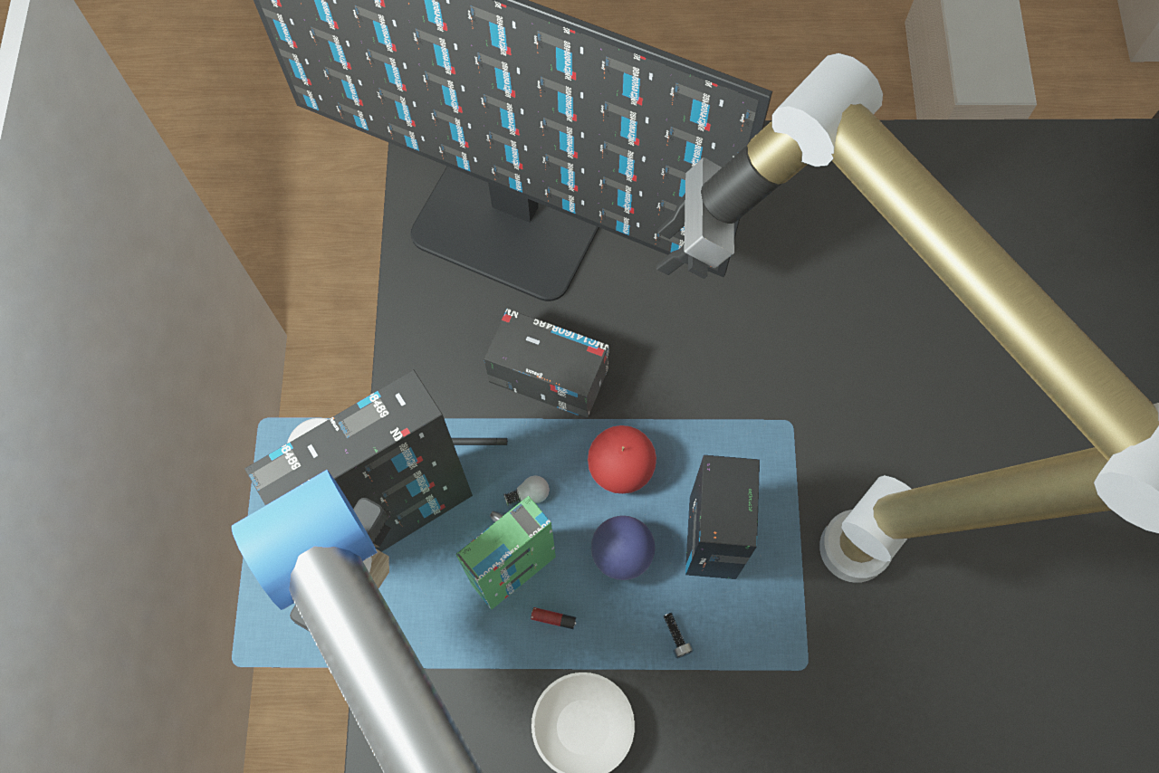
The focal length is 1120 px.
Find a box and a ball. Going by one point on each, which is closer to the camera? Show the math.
Box: at (377, 458), depth ≈ 105.5 cm
Ball: at (623, 548), depth ≈ 123.7 cm
Depths: 105.5 < 123.7
Closer: box
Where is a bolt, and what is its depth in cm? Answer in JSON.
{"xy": [677, 637], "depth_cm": 125.7}
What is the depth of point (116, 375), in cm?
142.4
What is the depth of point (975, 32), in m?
2.201
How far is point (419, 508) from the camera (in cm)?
125.5
